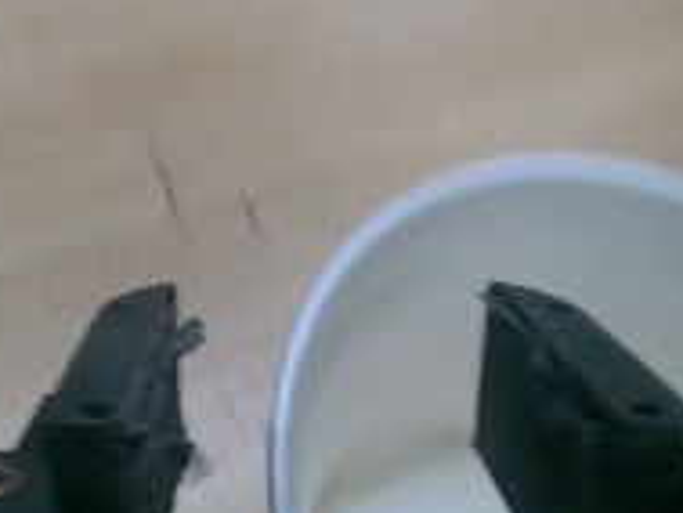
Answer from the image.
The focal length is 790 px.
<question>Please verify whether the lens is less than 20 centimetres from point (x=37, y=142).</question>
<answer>no</answer>
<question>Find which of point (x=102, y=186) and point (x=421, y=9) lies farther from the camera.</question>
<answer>point (x=421, y=9)</answer>
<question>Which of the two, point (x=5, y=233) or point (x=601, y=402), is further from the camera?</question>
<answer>point (x=5, y=233)</answer>
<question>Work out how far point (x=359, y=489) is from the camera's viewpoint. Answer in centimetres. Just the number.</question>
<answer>20.5</answer>
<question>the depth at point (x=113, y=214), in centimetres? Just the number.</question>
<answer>23.0</answer>
